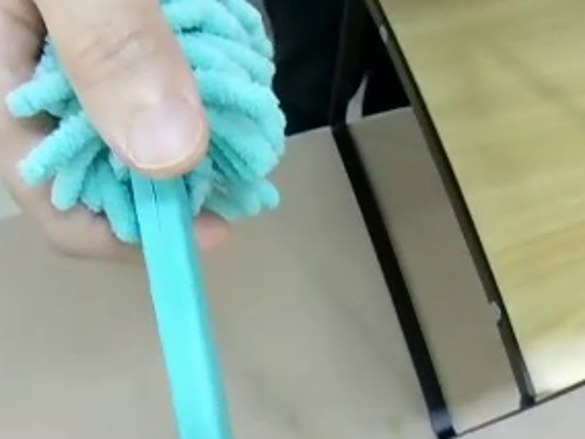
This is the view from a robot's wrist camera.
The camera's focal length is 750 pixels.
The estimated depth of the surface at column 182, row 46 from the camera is 14.5 cm.
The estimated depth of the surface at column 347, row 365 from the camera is 42.4 cm.
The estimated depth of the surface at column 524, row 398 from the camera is 26.5 cm.
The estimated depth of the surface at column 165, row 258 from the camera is 14.9 cm.
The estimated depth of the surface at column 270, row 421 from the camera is 41.1 cm.
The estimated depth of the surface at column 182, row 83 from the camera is 13.9 cm.
